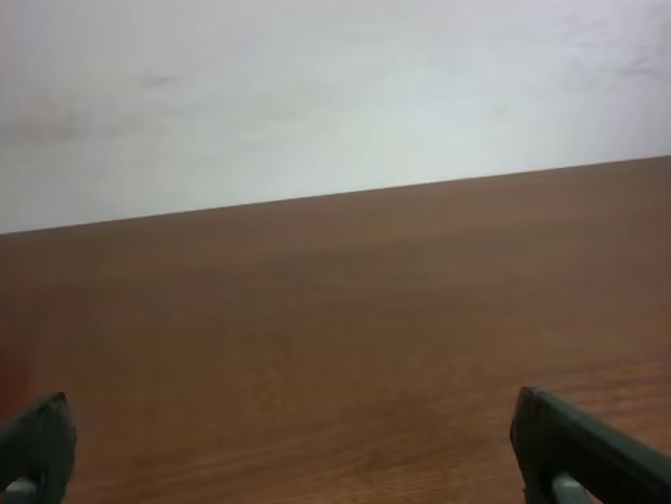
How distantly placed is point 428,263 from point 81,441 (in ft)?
1.14

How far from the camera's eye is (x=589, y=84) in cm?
66.8

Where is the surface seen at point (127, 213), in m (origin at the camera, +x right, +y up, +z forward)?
(-0.276, 0.051, 0.583)

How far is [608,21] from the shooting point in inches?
24.79

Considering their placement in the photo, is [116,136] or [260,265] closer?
[260,265]

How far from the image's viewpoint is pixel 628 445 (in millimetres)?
71

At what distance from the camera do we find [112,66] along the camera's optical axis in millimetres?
500

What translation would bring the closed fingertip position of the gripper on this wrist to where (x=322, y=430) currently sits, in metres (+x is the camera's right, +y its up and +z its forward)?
(0.000, -0.083, 0.203)

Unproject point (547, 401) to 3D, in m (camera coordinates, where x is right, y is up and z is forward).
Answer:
(0.039, -0.028, 0.088)

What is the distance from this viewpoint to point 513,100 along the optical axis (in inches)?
25.57

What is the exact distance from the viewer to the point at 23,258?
495mm

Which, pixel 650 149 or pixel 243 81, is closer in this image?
pixel 243 81

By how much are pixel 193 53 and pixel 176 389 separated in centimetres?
38.7

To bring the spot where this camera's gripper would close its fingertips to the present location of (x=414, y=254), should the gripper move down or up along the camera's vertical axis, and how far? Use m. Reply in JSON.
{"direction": "up", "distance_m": 0.032}

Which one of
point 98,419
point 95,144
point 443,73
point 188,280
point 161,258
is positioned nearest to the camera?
point 98,419

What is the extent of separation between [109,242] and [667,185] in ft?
2.43

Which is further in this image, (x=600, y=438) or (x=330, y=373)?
(x=330, y=373)

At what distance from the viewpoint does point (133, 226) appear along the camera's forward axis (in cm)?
56.5

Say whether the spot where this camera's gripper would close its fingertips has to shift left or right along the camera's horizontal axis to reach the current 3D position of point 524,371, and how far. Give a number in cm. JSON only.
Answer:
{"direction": "right", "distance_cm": 14.8}

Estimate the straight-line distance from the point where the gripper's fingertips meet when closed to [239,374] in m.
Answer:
0.26

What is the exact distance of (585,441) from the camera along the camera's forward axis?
7.6cm

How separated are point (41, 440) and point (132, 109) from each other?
0.53 meters

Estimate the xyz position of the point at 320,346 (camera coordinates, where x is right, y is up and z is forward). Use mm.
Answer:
(-12, -77, 370)

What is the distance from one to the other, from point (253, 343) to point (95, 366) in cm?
12.7

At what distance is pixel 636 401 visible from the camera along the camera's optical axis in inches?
12.66

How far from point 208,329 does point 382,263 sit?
19.3cm

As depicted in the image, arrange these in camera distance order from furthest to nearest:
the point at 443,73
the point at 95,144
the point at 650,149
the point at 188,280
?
the point at 650,149 > the point at 443,73 > the point at 95,144 > the point at 188,280
